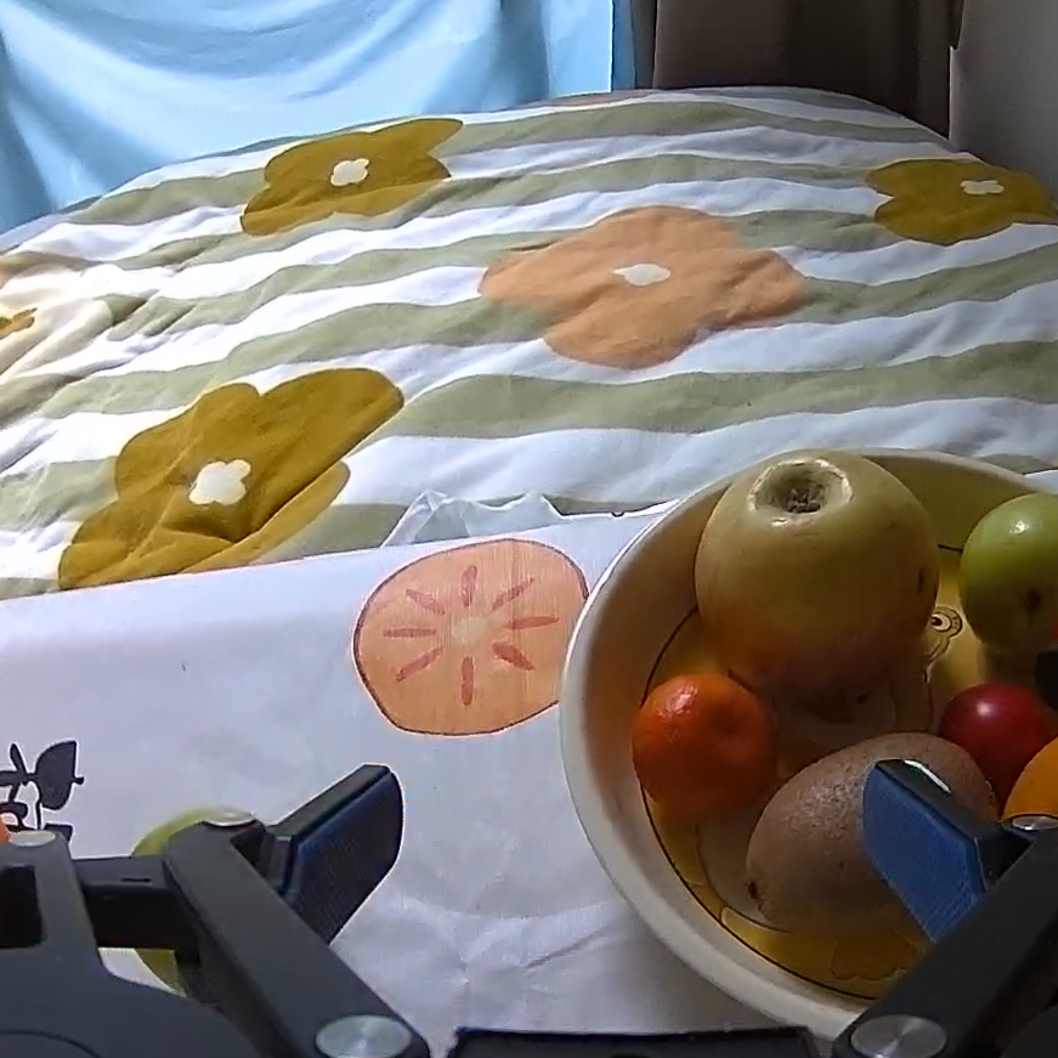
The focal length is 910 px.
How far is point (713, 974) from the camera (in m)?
0.186
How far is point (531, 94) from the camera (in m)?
1.384
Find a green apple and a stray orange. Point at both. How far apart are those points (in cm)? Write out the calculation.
Green apple: at (1035, 556), depth ~ 24.7 cm
Stray orange: at (705, 731), depth ~ 22.7 cm
Difference across the image ~ 10.9 cm
Depth difference = 24.7 - 22.7 = 2.0 cm
Distance = sqrt(difference across the image**2 + depth difference**2) = sqrt(10.9**2 + 2.0**2) = 11.1 cm
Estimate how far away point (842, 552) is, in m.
0.236
